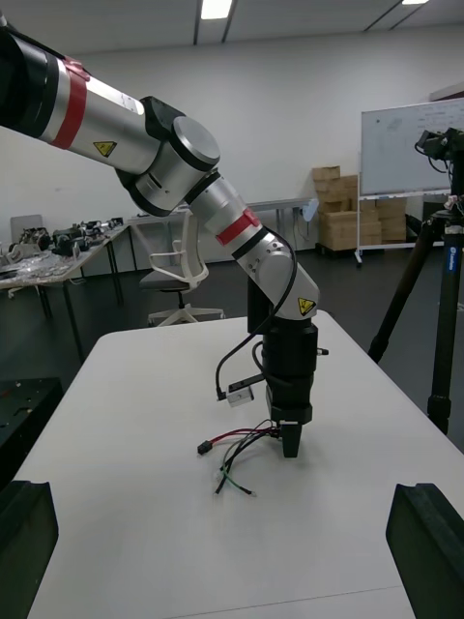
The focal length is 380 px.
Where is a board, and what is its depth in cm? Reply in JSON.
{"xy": [389, 156], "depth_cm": 427.2}
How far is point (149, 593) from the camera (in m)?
0.425
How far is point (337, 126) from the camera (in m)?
4.722
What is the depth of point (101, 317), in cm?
352.7
